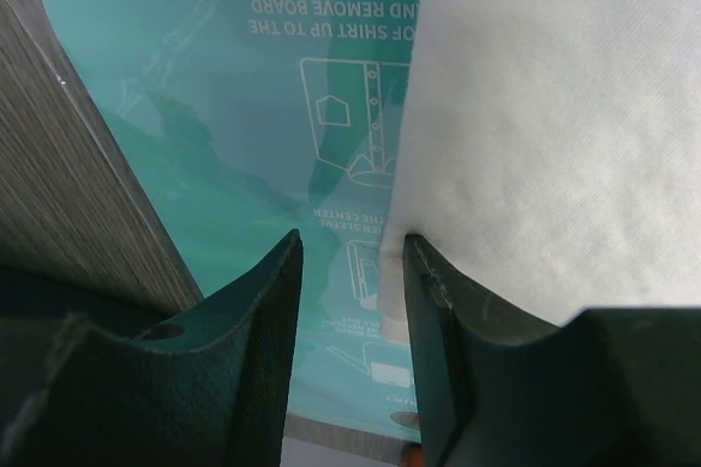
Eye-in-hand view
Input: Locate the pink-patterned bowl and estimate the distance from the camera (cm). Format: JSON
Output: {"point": null, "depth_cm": null}
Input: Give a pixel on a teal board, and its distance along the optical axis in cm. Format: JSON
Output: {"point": [198, 71], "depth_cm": 12.2}
